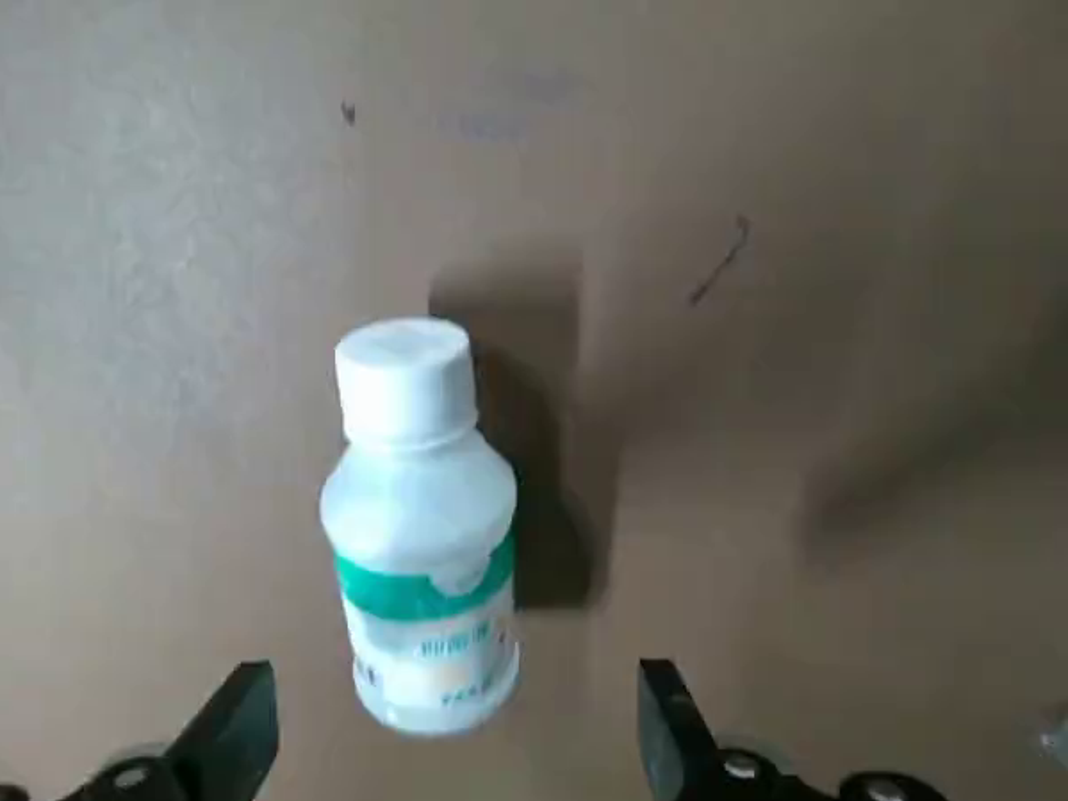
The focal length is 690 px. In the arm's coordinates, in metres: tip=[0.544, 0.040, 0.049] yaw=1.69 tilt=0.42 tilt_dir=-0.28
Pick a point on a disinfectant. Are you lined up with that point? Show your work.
Disinfectant: at (423, 537)
Going straight down, the gripper lands at: (468, 649)
Error right in the picture ≈ -0.008 m
Error up in the picture ≈ 0.032 m
Picture right, in the arm's axes = (cos(yaw), sin(yaw)) = (cos(1.69), sin(1.69)) = (-0.119, 0.993)
Picture up, in the arm's axes = (-sin(yaw), cos(yaw)) = (-0.993, -0.119)
Move = error right * picture right + error up * picture up = -0.008 * (-0.119, 0.993) + 0.032 * (-0.993, -0.119) = (-0.031, -0.012) m
New position = tip + move = (0.544, 0.040) + (-0.031, -0.012) = (0.513, 0.028) m
Distance to move = sqrt((-0.031)^2 + (-0.012)^2) = 0.033 m
Lined up (within 0.02 m)? 0.033 >= 0.02, so no
